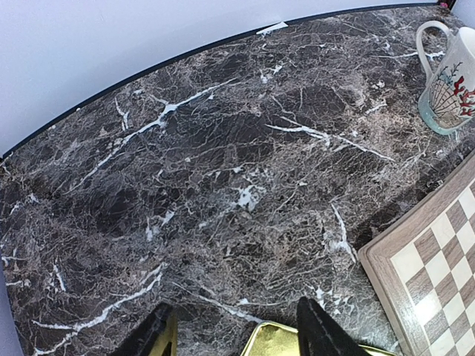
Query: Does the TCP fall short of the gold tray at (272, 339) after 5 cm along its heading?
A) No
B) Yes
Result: B) Yes
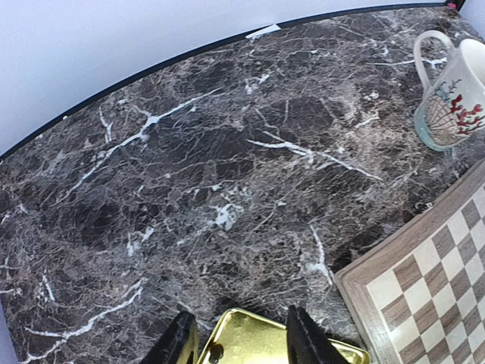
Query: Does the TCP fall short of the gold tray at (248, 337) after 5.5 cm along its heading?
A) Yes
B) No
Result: A) Yes
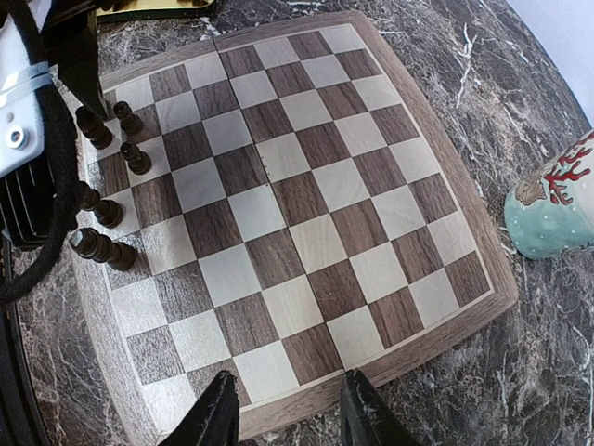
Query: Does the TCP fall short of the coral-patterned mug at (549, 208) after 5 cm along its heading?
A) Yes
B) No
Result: A) Yes
